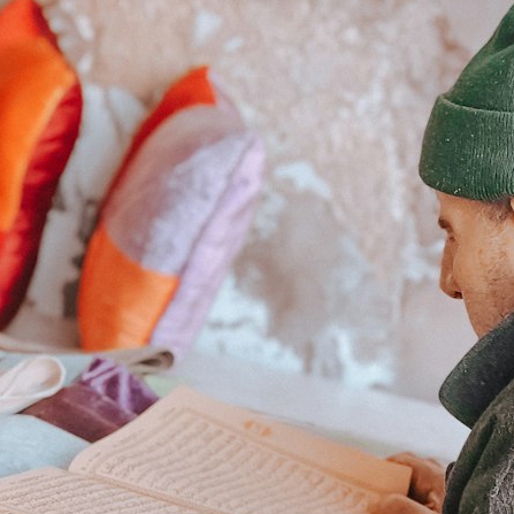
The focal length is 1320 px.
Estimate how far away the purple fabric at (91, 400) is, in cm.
166.0
